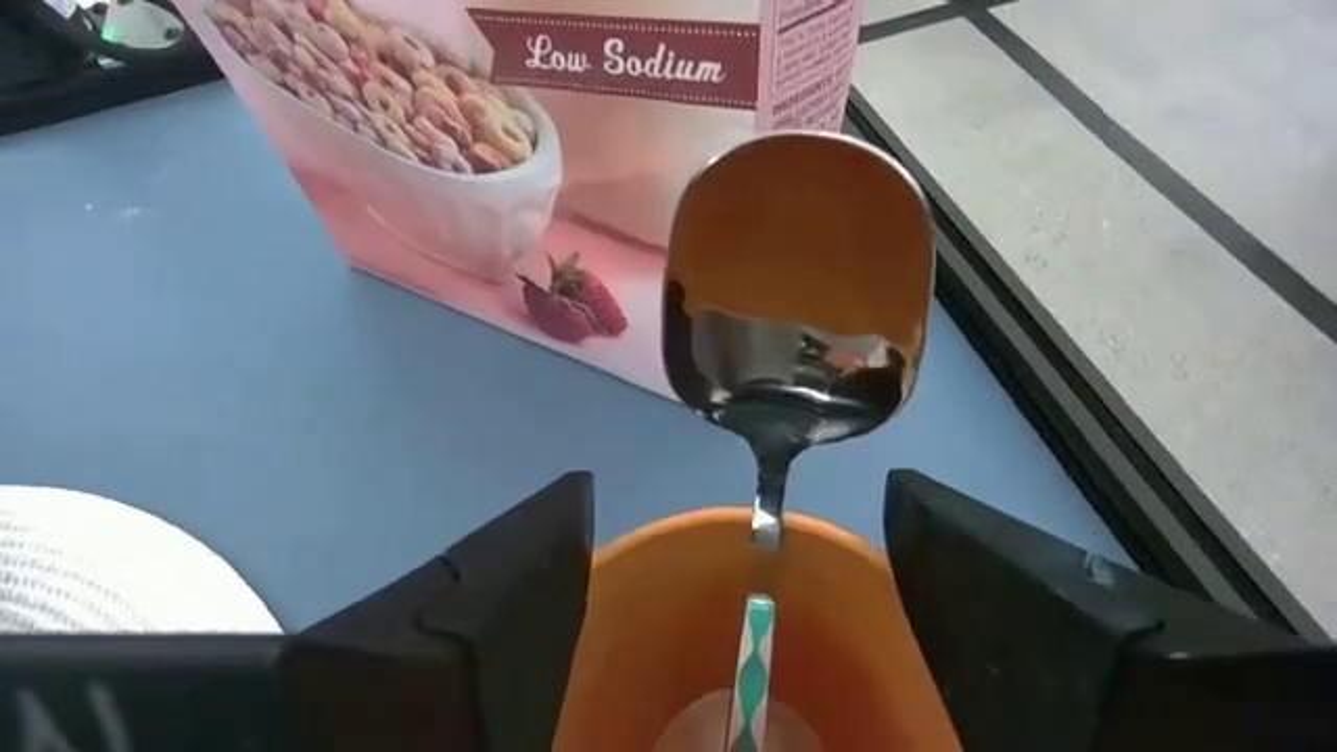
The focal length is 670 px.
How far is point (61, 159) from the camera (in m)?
0.35
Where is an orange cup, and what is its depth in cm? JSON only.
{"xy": [836, 627], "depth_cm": 12.6}
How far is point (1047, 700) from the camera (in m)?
0.07
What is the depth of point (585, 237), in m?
0.19
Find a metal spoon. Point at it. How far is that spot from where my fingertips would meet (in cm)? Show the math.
Where the fingertips would meet: pixel (733, 494), depth: about 10.9 cm
Metal spoon: pixel (794, 272), depth: about 11.6 cm
Ahead = object depth - fingertip depth = 11.6 - 10.9 = 0.7 cm
Right of the fingertips: about 1.1 cm
Down from the fingertips: about -3.7 cm
Distance = sqrt(ahead^2 + right^2 + down^2) = sqrt(0.7^2 + 1.1^2 + (-3.7)^2) = 3.9 cm
